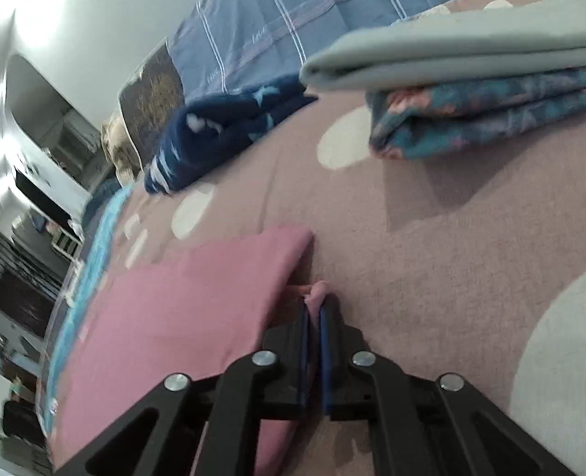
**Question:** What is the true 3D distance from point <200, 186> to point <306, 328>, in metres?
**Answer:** around 0.282 metres

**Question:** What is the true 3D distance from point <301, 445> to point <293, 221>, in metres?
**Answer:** around 0.111 metres

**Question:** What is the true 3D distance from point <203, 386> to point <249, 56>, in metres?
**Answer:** around 0.932 metres

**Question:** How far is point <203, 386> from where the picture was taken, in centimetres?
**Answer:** around 7.0 centimetres

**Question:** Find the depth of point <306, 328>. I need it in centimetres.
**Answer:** around 9.3 centimetres

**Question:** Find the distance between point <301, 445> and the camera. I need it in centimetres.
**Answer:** around 7.9 centimetres

